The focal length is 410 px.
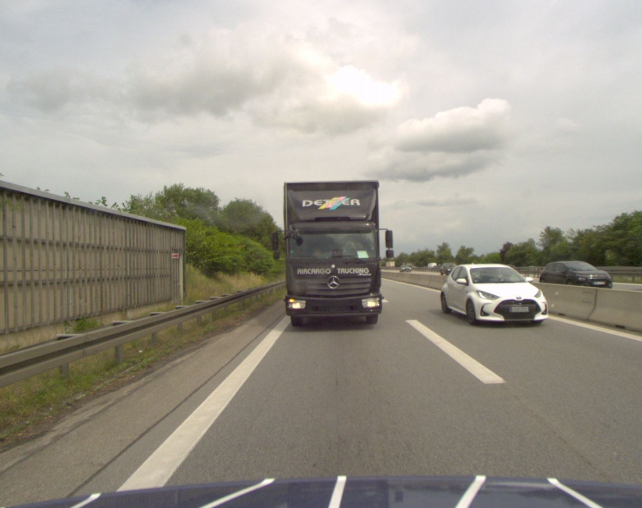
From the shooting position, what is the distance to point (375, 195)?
36.6 ft

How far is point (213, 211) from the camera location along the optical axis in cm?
3771

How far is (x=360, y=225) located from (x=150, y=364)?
5.43 metres

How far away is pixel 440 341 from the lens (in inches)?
332

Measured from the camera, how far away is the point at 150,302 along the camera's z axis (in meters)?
12.5

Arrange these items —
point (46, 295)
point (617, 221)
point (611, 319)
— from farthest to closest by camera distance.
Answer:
point (617, 221) → point (611, 319) → point (46, 295)

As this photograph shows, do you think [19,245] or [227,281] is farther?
[227,281]

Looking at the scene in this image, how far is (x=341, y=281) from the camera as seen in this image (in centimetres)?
926

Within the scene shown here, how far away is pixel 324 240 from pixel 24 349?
22.0 feet

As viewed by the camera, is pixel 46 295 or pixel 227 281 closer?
pixel 46 295

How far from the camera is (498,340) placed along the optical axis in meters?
8.32

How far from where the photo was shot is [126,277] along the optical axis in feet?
36.1

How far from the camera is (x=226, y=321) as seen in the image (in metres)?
12.3

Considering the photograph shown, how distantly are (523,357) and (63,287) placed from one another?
8.85m

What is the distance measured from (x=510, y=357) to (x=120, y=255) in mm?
9373

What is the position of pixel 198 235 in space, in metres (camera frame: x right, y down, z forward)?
(-6.74, -1.01, 23.15)

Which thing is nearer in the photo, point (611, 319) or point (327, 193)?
point (611, 319)

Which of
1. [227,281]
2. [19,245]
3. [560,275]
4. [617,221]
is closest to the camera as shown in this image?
[19,245]

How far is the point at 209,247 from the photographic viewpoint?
23978 mm

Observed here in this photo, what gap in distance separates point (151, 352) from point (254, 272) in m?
32.6

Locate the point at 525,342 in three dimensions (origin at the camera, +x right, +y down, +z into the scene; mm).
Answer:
(4155, 1785, 8026)

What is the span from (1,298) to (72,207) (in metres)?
2.50

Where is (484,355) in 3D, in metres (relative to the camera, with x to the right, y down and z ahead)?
(2.88, 1.79, 6.99)
